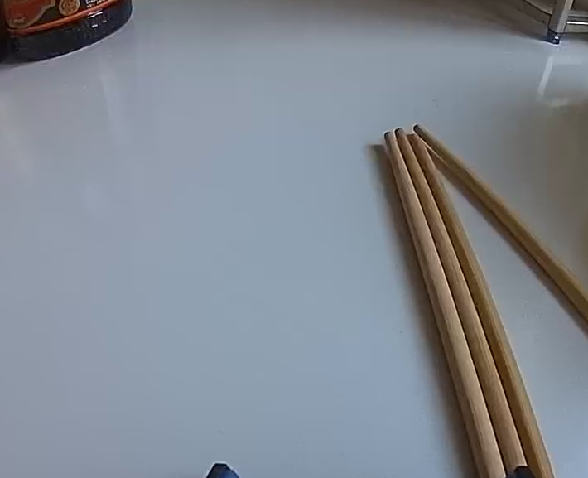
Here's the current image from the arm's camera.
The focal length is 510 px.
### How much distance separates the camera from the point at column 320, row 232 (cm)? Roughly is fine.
About 19 cm.

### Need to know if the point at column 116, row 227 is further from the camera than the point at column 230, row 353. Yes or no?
Yes.

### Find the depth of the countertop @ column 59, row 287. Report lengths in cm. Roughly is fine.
About 17 cm.

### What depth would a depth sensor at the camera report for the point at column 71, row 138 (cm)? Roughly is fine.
About 24 cm.

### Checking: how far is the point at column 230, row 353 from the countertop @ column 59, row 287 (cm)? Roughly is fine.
About 7 cm.

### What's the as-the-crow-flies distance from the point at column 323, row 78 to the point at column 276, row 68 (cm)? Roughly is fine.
About 3 cm.

